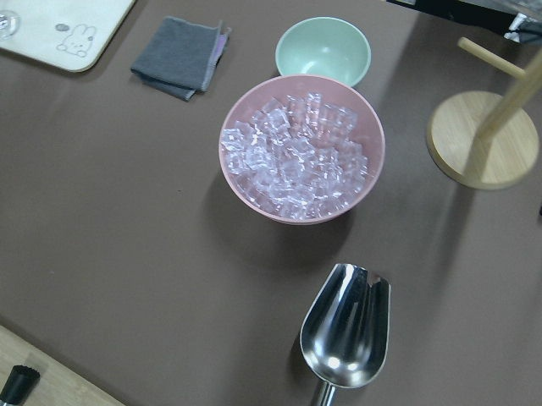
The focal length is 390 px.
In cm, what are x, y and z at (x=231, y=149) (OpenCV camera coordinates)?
(-5.0, -6.5, 48.6)

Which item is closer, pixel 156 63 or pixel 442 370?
pixel 442 370

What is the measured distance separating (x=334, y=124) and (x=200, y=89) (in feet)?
0.745

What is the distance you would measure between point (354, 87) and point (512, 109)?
218 mm

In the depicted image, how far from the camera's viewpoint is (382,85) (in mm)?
600

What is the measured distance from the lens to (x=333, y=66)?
601mm

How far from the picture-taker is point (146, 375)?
0.485 metres

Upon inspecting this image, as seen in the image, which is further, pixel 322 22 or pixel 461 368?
pixel 322 22

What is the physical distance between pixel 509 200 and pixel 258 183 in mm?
338

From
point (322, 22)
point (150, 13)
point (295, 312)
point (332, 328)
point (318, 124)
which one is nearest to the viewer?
point (332, 328)

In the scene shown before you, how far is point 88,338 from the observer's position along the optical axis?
50.5 cm

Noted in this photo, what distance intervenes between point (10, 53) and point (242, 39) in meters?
0.406

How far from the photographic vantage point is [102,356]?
1.629 ft

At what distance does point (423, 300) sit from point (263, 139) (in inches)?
11.38

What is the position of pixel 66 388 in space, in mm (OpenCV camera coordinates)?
(-252, 229, 477)

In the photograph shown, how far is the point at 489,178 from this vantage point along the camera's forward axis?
52.8 cm

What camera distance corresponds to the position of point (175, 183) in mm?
570

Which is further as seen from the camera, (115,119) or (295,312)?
(115,119)

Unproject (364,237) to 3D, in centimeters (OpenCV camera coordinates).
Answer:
(12.4, 4.7, 52.3)

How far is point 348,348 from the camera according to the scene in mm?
457

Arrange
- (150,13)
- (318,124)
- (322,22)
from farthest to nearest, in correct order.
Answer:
(150,13) > (322,22) > (318,124)

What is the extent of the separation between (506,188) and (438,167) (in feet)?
0.304

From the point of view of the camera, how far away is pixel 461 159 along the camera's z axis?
0.540 meters
